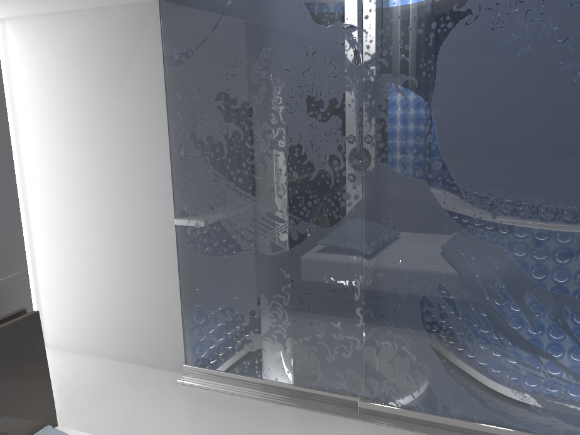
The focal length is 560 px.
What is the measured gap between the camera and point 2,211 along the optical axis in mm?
1976

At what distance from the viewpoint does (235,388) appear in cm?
295

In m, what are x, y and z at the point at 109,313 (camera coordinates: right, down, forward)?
(-1.07, 0.57, 3.28)

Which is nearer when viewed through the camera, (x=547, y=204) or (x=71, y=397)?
(x=547, y=204)

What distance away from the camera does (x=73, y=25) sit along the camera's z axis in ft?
9.73

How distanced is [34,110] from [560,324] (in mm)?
2919

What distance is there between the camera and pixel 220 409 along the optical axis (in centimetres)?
277

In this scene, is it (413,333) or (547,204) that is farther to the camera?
(413,333)

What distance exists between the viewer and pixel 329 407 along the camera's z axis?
275 cm

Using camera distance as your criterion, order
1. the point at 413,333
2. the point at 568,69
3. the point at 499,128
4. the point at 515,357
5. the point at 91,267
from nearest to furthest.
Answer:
1. the point at 568,69
2. the point at 499,128
3. the point at 515,357
4. the point at 413,333
5. the point at 91,267

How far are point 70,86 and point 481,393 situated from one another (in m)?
2.60

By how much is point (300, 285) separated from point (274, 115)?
0.82 m

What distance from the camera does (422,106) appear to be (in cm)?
230

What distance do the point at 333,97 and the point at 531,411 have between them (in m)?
1.59

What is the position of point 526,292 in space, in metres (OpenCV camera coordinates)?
(0.97, 0.31, 2.28)

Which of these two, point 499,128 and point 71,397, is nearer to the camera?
point 499,128

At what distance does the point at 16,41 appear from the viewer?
3.14 metres

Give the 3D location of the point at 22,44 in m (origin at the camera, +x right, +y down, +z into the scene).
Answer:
(-1.50, -0.98, 3.13)

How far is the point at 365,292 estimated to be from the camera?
2.56 meters

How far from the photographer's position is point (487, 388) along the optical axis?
7.95 ft

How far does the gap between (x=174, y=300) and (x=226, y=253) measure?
48 cm

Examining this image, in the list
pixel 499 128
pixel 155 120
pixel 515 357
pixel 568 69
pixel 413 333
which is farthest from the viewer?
pixel 155 120

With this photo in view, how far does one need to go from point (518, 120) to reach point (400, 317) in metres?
0.98
